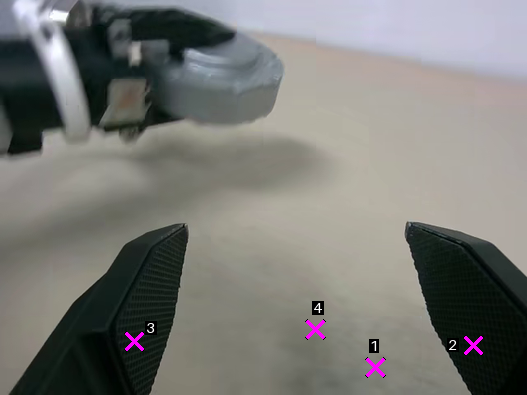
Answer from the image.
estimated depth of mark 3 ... 64 millimeters
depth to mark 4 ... 172 millimeters
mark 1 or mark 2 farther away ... mark 1
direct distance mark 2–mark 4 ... 110 millimeters
